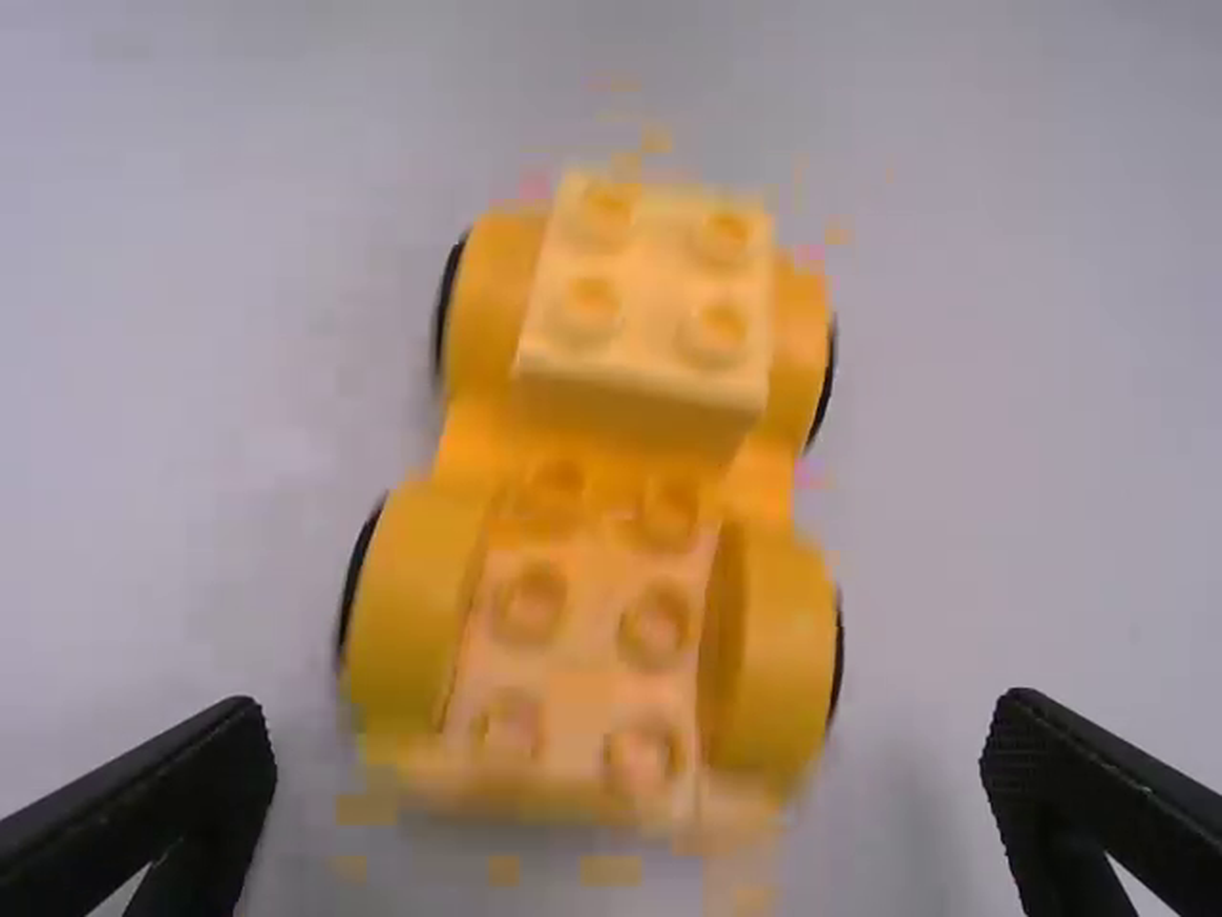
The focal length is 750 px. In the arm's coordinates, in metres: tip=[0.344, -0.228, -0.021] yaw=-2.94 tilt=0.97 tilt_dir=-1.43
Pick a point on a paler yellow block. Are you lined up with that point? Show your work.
Paler yellow block: at (650, 295)
Spot straight below the gripper: (631, 736)
Offset right in the image ≈ 0.000 m
Offset up in the image ≈ 0.052 m
Image right, in the arm's axes = (cos(yaw), sin(yaw)) = (cos(-2.94), sin(-2.94)) = (-0.980, -0.200)
Image up, in the arm's axes = (-sin(yaw), cos(yaw)) = (0.200, -0.980)
Move = offset right × image right + offset up × image up = 0.000 × (-0.980, -0.200) + 0.052 × (0.200, -0.980) = (0.010, -0.051) m
New position = tip + move = (0.344, -0.228) + (0.010, -0.051) = (0.354, -0.279) m
Distance to move = √(0.010² + (-0.051)²) = 0.052 m
Lined up (within 0.02 m)? 0.052 ≥ 0.02, so no
